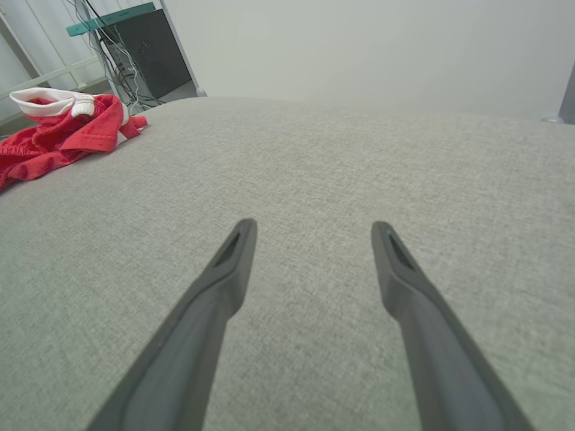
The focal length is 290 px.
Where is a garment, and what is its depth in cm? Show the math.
Pixel: (87, 123)
Edges: (24, 89), (54, 168)
Size in the image = √((54 − 24)² + (168 − 89)²) = 85 px
Real size ≈ 9.4 cm
Distance = focal length × real size ÷ size in the image = 290 × 9.4 ÷ 85 = 32.1 cm
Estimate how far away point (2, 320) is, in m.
0.161
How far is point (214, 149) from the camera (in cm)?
27.7
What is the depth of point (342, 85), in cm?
63.5
